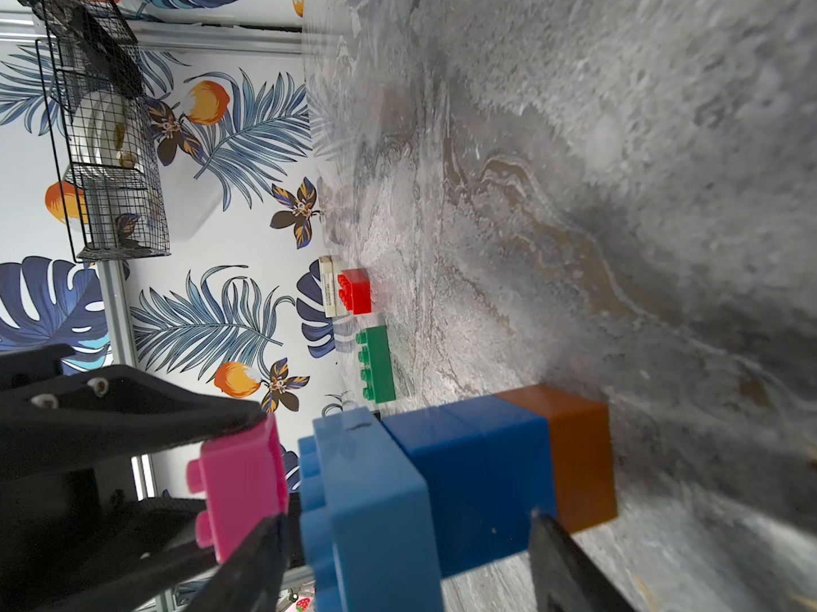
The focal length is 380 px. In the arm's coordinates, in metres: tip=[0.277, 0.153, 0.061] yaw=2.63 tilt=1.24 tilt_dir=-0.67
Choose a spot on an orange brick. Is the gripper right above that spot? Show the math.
Orange brick: pixel (580, 455)
Where the gripper would land: (599, 485)
Error right in the picture ≈ 0.002 m
Error up in the picture ≈ 0.014 m
Picture right, in the arm's axes = (cos(yaw), sin(yaw)) = (cos(2.63), sin(2.63)) = (-0.872, 0.490)
Picture up, in the arm's axes = (-sin(yaw), cos(yaw)) = (-0.490, -0.872)
Move = error right · picture right + error up · picture up = 0.002 · (-0.872, 0.490) + 0.014 · (-0.490, -0.872) = (-0.009, -0.011) m
Target = tip + move = (0.277, 0.153) + (-0.009, -0.011) = (0.268, 0.142) m
Distance to move = √((-0.009)² + (-0.011)²) = 0.014 m
Lined up (within 0.02 m)? 0.014 < 0.02, so yes
